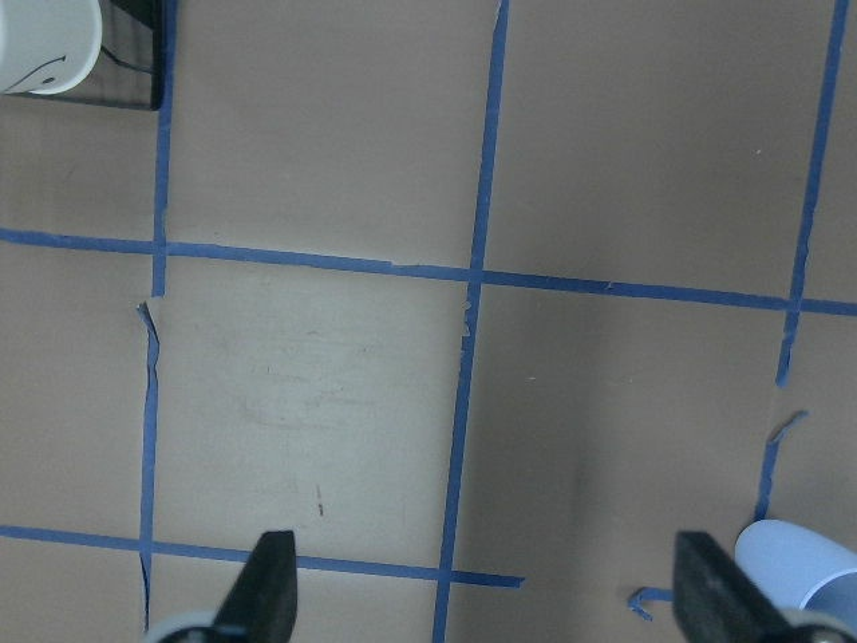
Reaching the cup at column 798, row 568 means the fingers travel 22.6 centimeters to the right, 13.0 centimeters down and 23.4 centimeters forward.
